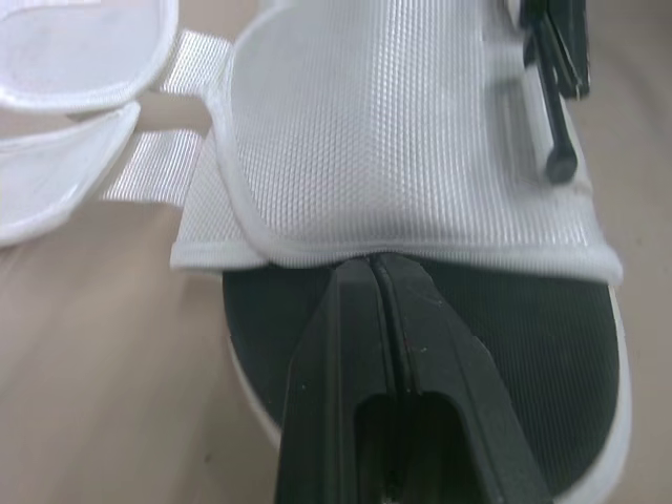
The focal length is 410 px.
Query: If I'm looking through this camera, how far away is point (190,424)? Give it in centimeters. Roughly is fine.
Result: ~10 cm
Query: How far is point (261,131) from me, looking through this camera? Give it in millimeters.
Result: ~110 mm
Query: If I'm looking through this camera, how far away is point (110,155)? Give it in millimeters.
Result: ~136 mm
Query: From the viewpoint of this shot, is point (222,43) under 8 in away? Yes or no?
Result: Yes
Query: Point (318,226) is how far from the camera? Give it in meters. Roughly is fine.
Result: ~0.10 m
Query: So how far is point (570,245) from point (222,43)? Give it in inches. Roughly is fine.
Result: ~5 in
